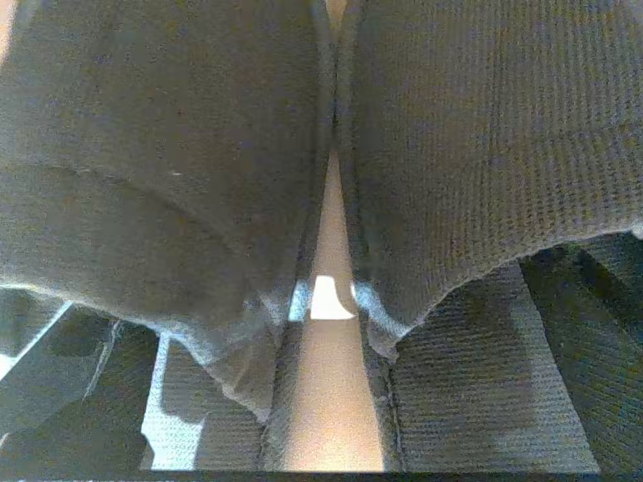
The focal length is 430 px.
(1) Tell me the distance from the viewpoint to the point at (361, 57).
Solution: about 125 mm
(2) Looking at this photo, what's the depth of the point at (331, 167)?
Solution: about 136 mm
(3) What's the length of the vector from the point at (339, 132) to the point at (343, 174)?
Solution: about 13 mm
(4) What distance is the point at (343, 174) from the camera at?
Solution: about 135 mm
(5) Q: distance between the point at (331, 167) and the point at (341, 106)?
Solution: about 19 mm
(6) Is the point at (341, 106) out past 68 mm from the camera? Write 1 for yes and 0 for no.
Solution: 1
